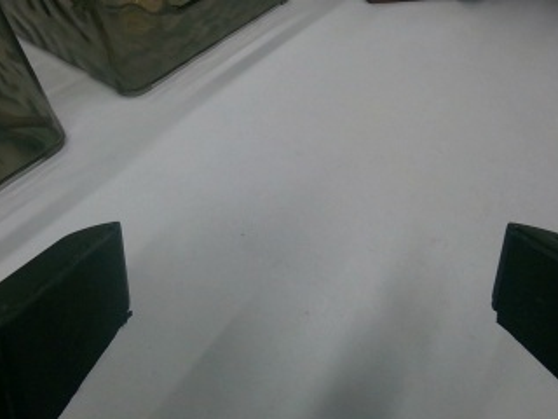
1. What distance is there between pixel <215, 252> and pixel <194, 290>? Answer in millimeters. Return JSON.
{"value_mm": 17}
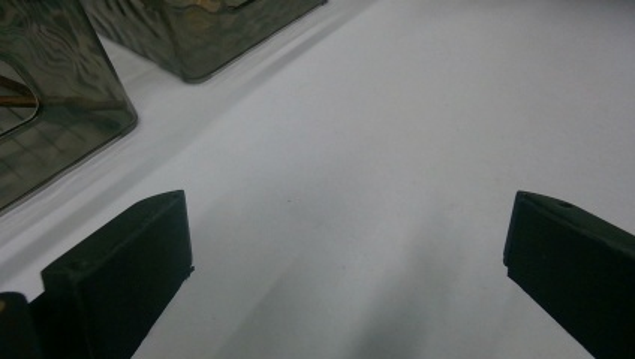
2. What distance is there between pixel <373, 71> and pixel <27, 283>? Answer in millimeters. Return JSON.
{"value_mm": 208}
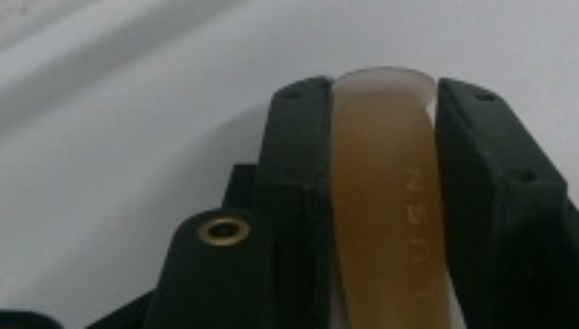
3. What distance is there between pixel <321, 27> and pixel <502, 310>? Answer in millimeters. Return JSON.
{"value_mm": 70}
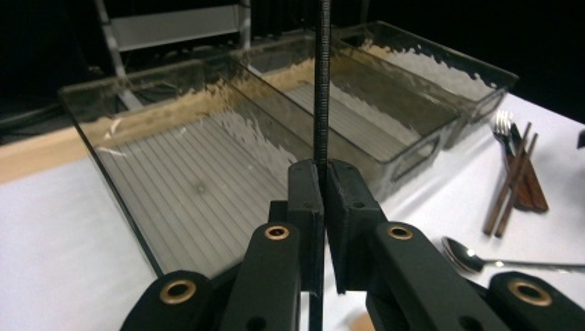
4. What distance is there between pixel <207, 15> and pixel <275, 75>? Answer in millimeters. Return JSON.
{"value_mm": 1371}
